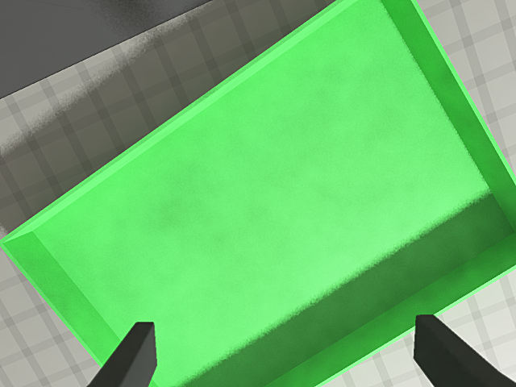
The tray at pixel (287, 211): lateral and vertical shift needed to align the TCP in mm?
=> 11 to the right, then 23 up
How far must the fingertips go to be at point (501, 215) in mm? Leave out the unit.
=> 187
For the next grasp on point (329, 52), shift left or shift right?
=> right
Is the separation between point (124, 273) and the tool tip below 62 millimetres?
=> No.
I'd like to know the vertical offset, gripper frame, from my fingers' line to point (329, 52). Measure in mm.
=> 122 up
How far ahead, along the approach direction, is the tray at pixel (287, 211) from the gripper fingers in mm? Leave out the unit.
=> 109
